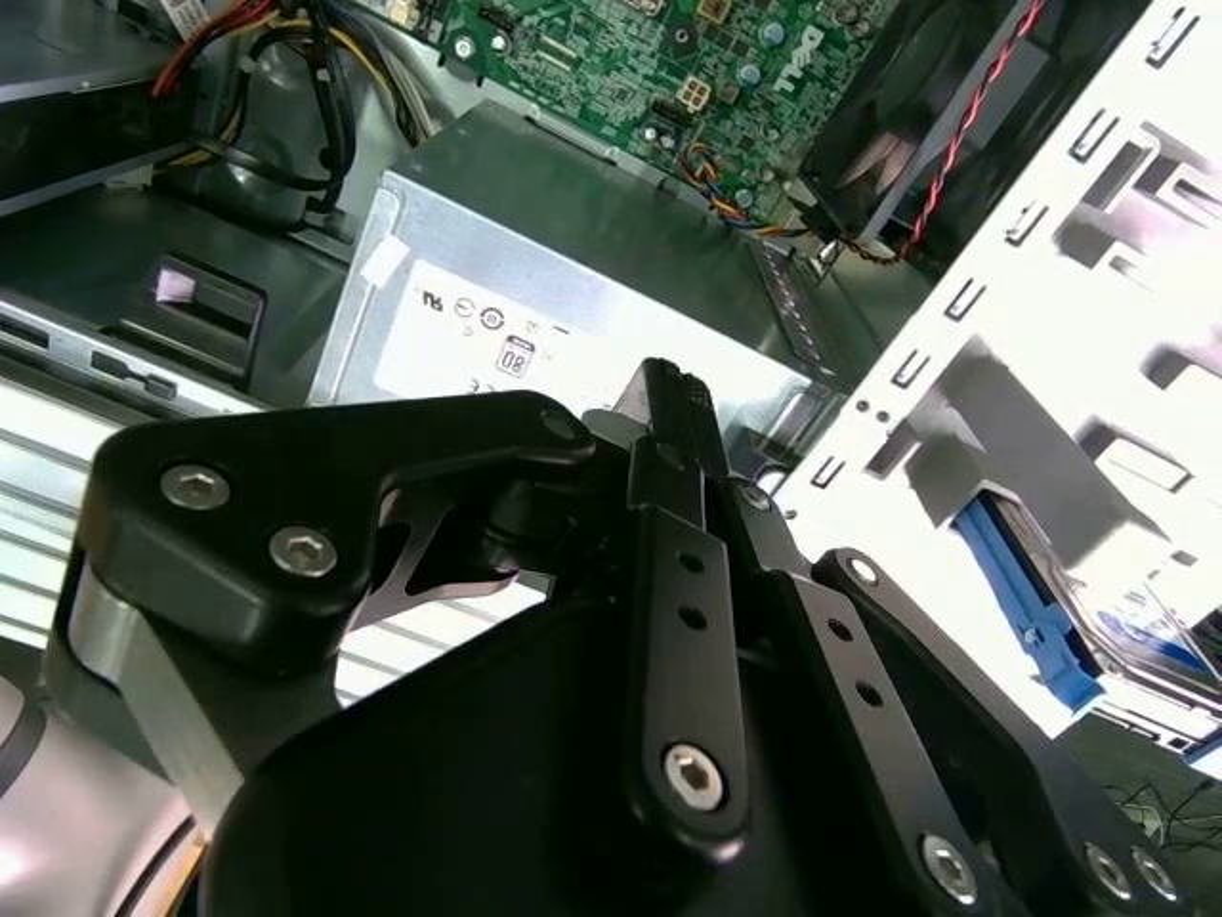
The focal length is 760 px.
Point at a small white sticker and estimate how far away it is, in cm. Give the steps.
Position in the image: (388, 256)
Edge pixels: (368, 282), (399, 241)
Size in pixels = √((399 - 368)² + (282 - 241)²) = 51 px
Actual size ≈ 1.5 cm
Distance = focal length × actual size / size in pixels = 760 × 1.5 / 51 = 22.4 cm
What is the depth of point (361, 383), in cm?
22.5
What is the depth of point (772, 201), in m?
0.330
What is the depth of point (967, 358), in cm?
38.0
